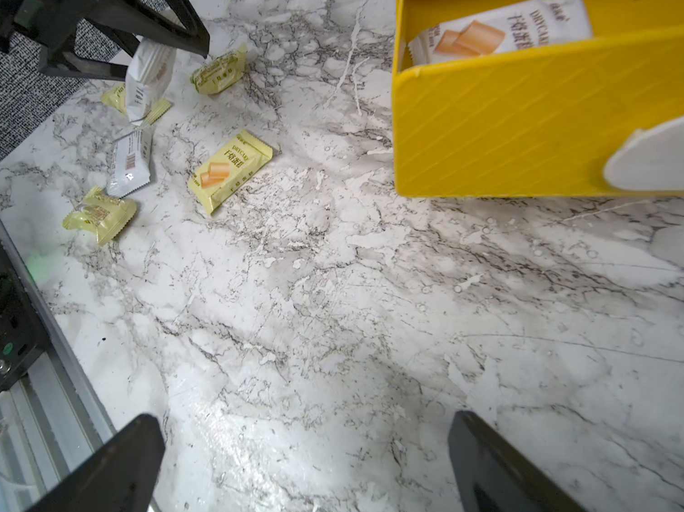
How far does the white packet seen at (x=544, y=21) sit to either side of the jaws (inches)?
right by 4.9in
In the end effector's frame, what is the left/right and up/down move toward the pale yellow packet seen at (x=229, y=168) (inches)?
left by 3.0in / up by 1.1in
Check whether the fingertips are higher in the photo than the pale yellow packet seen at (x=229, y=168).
no
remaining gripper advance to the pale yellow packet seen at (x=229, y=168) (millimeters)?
roughly 245mm
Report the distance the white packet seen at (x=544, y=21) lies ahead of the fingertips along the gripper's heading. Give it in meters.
roughly 0.131m
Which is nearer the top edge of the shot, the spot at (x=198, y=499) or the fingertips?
the fingertips
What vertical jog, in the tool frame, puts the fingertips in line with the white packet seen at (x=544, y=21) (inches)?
up by 4.7in
